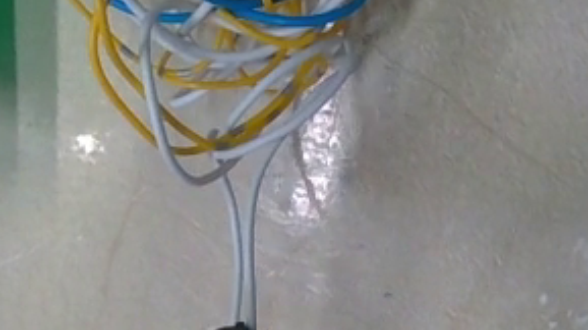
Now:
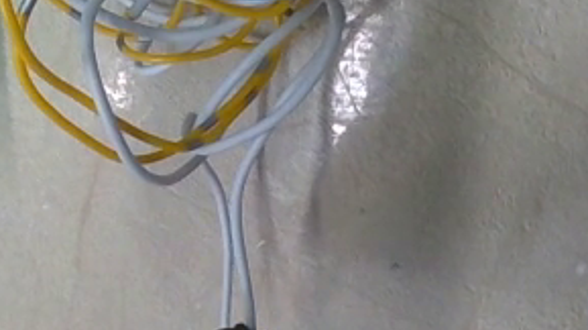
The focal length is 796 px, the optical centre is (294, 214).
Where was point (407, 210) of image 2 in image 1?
[399, 246]
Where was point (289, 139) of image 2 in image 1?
[300, 182]
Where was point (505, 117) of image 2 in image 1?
[483, 169]
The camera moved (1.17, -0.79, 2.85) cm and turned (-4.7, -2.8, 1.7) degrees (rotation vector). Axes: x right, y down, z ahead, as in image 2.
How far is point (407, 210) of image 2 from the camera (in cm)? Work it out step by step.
Match in image 1: (399, 246)
Lens distortion: small
Without the rotation = (399, 246) rotated by (4.7, 2.8, -1.7) degrees = (439, 177)
Shift in y = 177 - 210 = -33 px
Pixels from centre = 177 - 214 = -37 px
Depth = (focal length * move down - pixels from centre * move ahead) / shift = (796 * (-0.79) - (-37) * 2.85) / (-33) = (-628.84 - (-105.45)) / (-33) = -523.39 / (-33) = 15.9 cm
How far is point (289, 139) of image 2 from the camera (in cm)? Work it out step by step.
Match in image 1: (300, 182)
Lens distortion: small
Without the rotation = (300, 182) rotated by (4.7, 2.8, -1.7) degrees = (337, 115)
Shift in x = 337 - 289 = 48 px
Pixels from centre = 337 - 294 = 43 px
Depth = (focal length * move right - pixels from centre * move ahead) / shift = (796 * 1.17 - 43 * 2.85) / 48 = (931.32 - 122.55) / 48 = 808.77 / 48 = 16.8 cm
